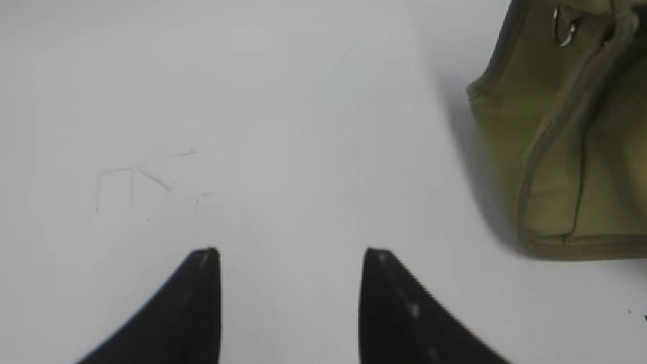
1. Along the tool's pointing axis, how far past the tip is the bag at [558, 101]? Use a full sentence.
Only counting the approach direction, the bag at [558, 101] is forward of the fingertip plane by 21.1 centimeters.
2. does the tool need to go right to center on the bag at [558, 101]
yes
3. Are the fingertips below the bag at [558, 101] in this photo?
Yes.
